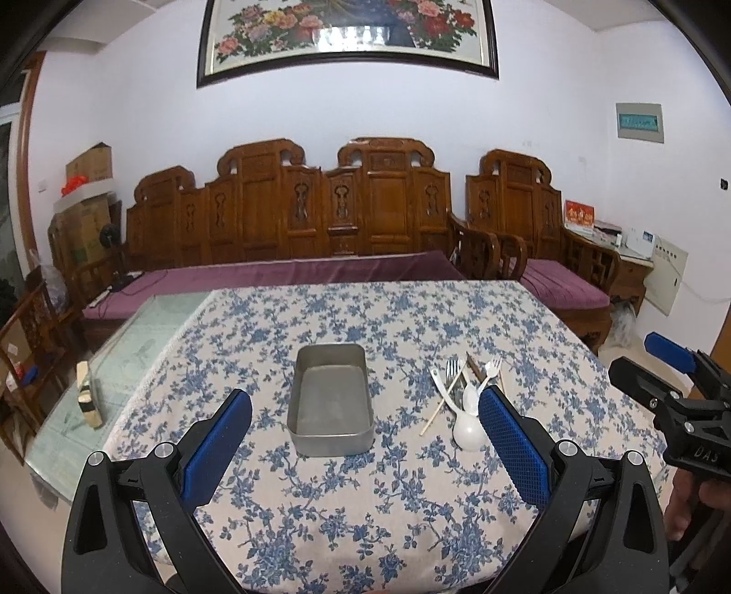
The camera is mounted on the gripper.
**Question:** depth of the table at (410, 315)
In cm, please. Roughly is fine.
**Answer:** roughly 71cm

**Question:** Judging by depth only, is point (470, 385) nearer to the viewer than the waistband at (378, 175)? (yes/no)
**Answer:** I don't see any waistband in this image.

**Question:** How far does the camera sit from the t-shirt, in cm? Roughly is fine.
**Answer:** This photo doesn't show any t-shirt.

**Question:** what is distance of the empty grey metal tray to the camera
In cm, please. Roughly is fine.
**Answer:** roughly 34cm

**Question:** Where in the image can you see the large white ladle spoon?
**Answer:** (468, 432)

